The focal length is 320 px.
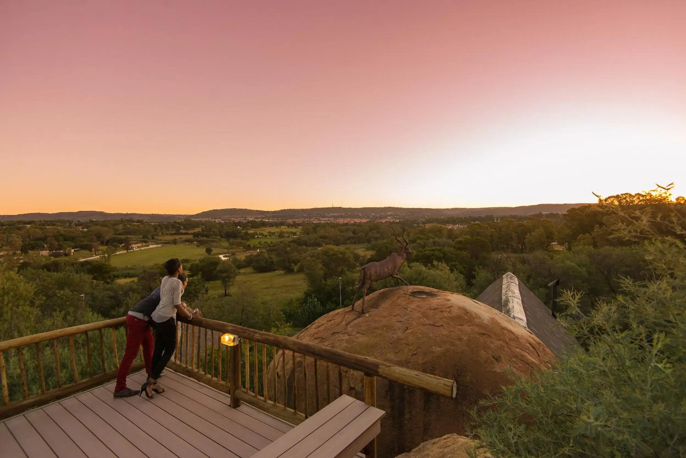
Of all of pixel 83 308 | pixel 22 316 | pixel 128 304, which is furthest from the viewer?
pixel 128 304

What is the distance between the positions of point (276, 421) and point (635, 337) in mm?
4307

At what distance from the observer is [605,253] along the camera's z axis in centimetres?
2800

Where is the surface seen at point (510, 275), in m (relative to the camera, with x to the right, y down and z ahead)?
(9.88, 2.75, 19.09)

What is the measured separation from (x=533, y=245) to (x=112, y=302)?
67751mm

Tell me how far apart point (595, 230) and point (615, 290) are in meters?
16.2

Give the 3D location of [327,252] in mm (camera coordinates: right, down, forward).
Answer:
(-2973, 4527, 63312)

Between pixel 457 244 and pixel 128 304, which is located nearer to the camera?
pixel 128 304

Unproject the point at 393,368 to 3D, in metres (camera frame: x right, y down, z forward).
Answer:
(0.55, 1.51, 3.51)

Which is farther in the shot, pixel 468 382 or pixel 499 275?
pixel 499 275

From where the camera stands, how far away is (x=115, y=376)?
5.93 m

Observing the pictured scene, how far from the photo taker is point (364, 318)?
634cm

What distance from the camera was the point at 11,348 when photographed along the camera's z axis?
15.6 ft

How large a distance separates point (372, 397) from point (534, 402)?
67.6 inches

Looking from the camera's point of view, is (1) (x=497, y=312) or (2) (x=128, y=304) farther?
(2) (x=128, y=304)

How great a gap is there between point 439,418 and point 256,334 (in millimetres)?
3176

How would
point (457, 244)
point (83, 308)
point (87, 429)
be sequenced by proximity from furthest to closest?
1. point (457, 244)
2. point (83, 308)
3. point (87, 429)

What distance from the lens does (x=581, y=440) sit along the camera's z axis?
228 centimetres

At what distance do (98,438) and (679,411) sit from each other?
19.4 feet

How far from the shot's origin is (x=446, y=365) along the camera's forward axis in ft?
17.5

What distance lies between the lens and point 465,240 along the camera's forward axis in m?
56.1

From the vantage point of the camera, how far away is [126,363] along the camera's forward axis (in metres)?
5.20

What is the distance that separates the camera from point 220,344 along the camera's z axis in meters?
5.36
